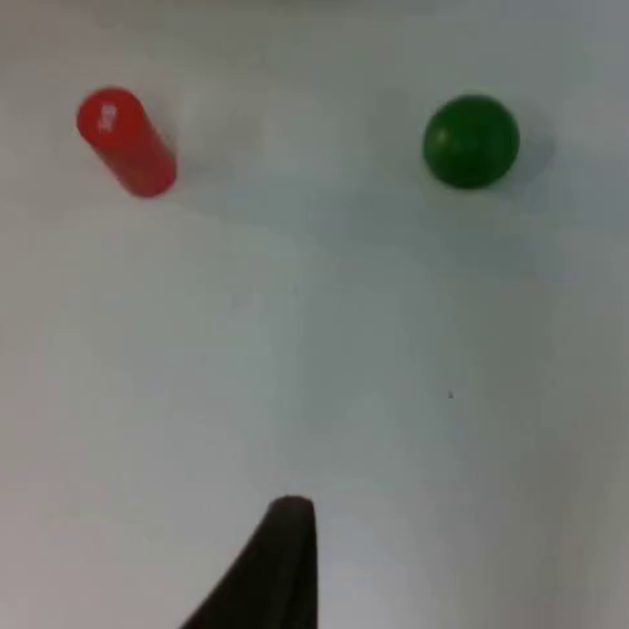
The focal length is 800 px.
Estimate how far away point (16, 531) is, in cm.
36.7
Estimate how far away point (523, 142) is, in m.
0.397
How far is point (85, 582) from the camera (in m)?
0.361
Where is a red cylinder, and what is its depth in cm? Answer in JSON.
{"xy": [125, 143], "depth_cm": 34.4}
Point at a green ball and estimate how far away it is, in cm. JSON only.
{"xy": [471, 139], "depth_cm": 36.1}
